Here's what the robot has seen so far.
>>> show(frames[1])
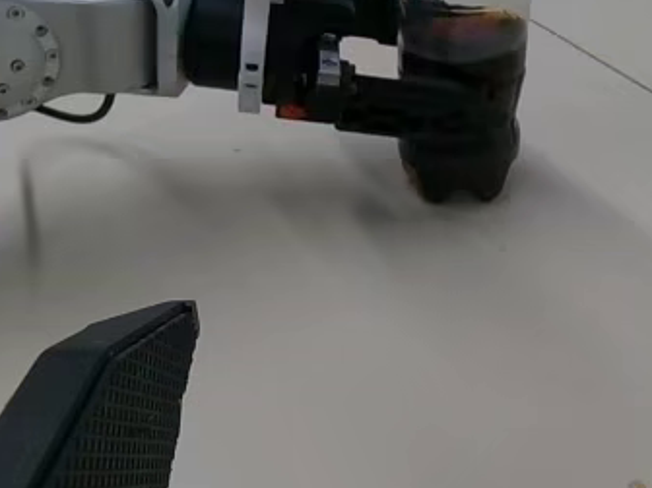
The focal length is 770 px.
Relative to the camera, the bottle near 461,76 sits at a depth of 0.330 metres.
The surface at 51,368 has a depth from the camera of 0.077 metres.
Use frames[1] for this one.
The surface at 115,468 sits 0.076 metres from the camera.
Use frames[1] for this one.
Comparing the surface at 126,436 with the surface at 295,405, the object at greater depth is the surface at 295,405.
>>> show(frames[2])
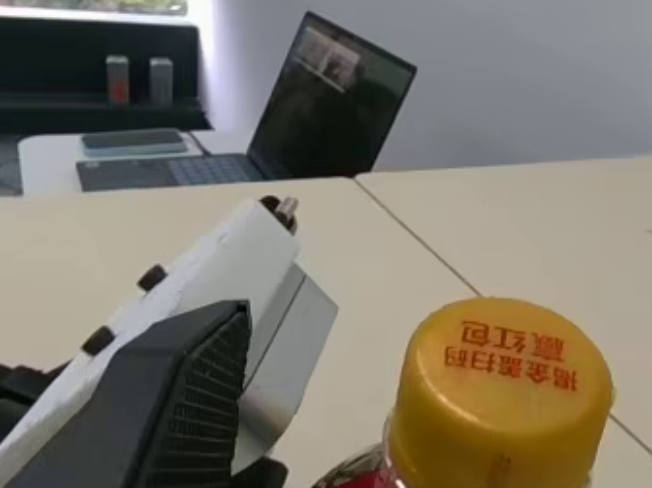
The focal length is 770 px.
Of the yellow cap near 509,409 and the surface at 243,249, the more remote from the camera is the surface at 243,249.
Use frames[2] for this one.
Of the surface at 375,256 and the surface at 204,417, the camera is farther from the surface at 375,256.
